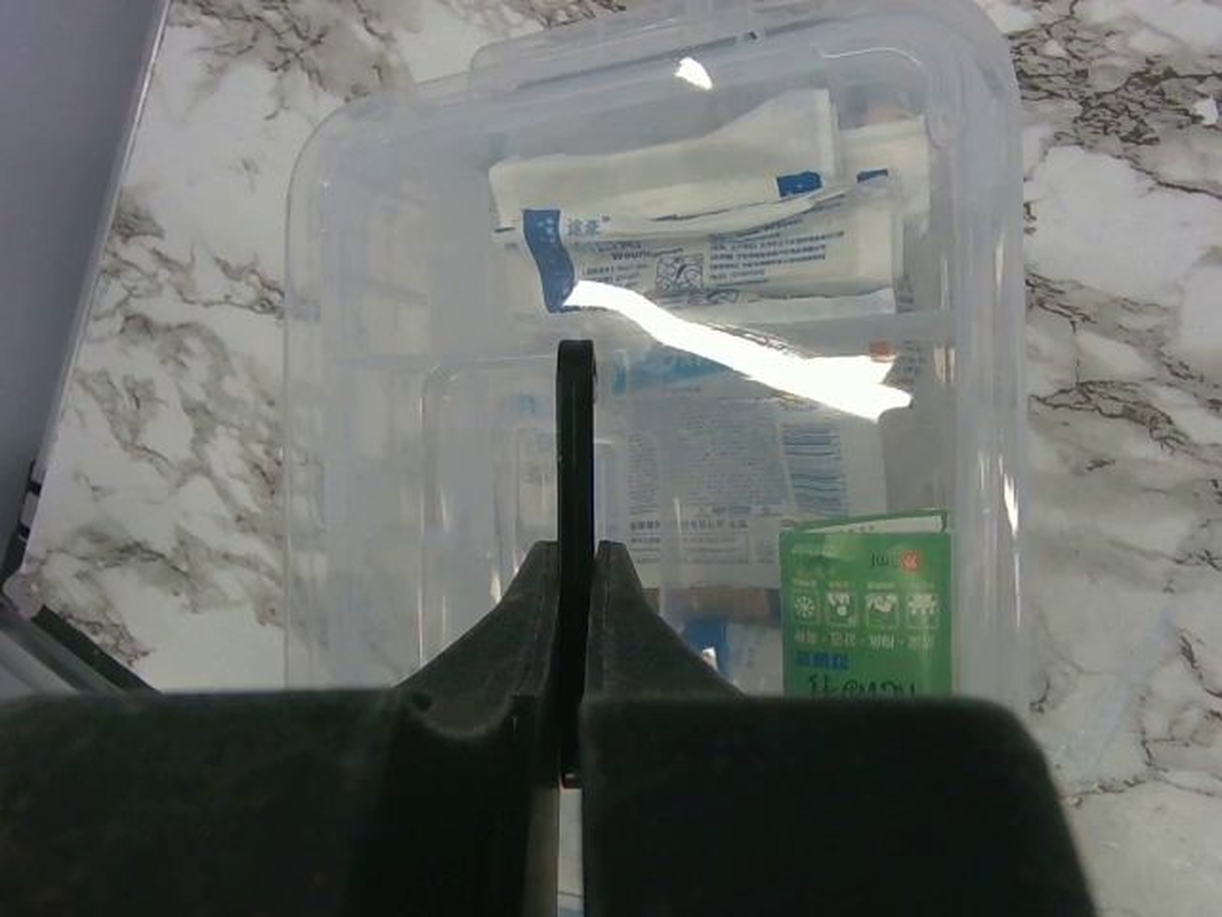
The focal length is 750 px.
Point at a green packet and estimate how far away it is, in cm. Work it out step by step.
Pixel: (865, 606)
Edges: (782, 603), (950, 601)
Span in pixels = sqrt((950 - 782)**2 + (603 - 601)**2) = 168 px
Real span ~ 3.2 cm
Distance = focal length * real span / span in pixels = 750 * 3.2 / 168 = 14.3 cm
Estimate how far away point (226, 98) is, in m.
0.375
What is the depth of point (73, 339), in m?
0.432
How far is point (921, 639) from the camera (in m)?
0.145
